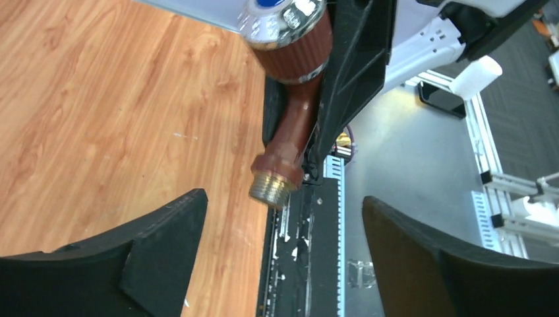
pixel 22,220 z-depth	37.9 cm
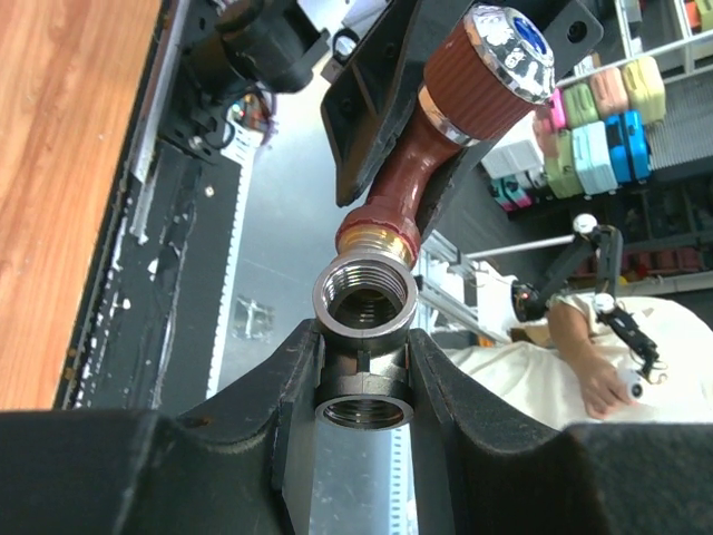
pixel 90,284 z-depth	39.6 cm
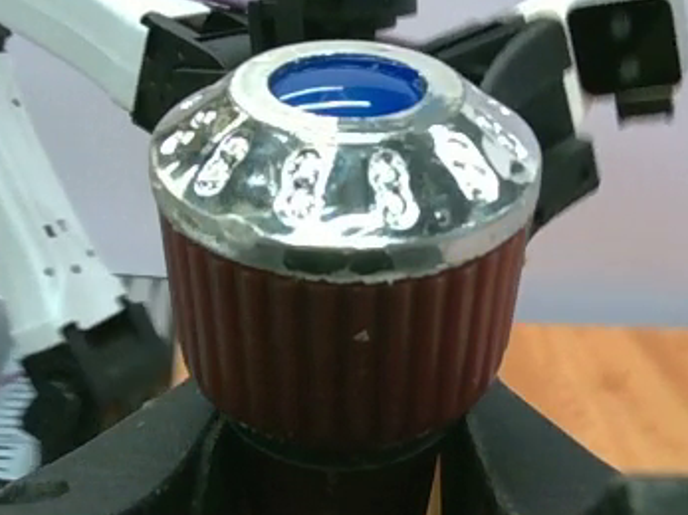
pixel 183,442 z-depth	9.0 cm
